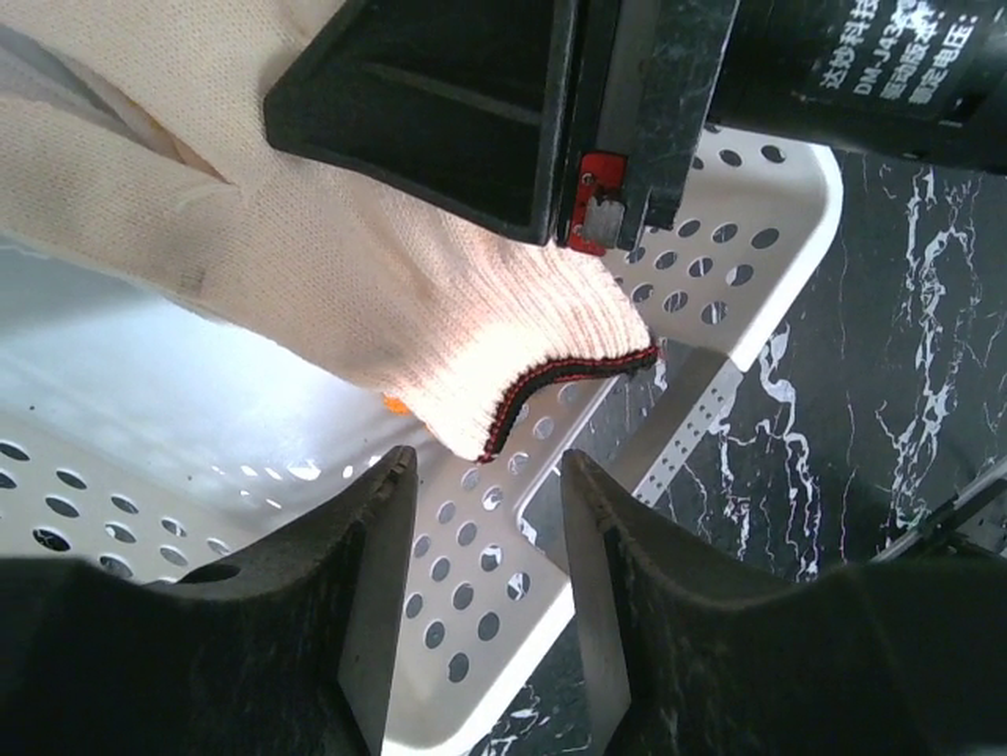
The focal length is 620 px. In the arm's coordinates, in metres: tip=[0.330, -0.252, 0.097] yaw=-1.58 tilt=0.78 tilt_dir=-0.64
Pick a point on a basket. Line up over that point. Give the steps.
Basket: at (165, 437)
Going straight down, the gripper lands at: (452, 435)
Offset right in the image: about -0.068 m
Offset up in the image: about -0.009 m
Image right, in the arm's axes = (cos(yaw), sin(yaw)) = (cos(-1.58), sin(-1.58)) = (-0.009, -1.000)
Image up, in the arm's axes = (-sin(yaw), cos(yaw)) = (1.000, -0.009)
Move = offset right * image right + offset up * image up = -0.068 * (-0.009, -1.000) + (-0.009) * (1.000, -0.009) = (-0.008, 0.068) m
New position = tip + move = (0.330, -0.252) + (-0.008, 0.068) = (0.322, -0.184) m
Distance to move = sqrt((-0.008)^2 + 0.068^2) = 0.068 m
Lined up to begin with (within 0.02 m)? 0.068 >= 0.02, so no
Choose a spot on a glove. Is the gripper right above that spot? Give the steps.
Glove: at (435, 314)
Going straight down, the gripper lands at: (452, 435)
Offset right in the image: about -0.004 m
Offset up in the image: about 0.033 m
Image right, in the arm's axes = (cos(yaw), sin(yaw)) = (cos(-1.58), sin(-1.58)) = (-0.009, -1.000)
Image up, in the arm's axes = (-sin(yaw), cos(yaw)) = (1.000, -0.009)
Move = offset right * image right + offset up * image up = -0.004 * (-0.009, -1.000) + 0.033 * (1.000, -0.009) = (0.033, 0.004) m
New position = tip + move = (0.330, -0.252) + (0.033, 0.004) = (0.363, -0.248) m
Distance to move = sqrt(0.033^2 + 0.004^2) = 0.033 m
Lined up (within 0.02 m)? 0.033 >= 0.02, so no
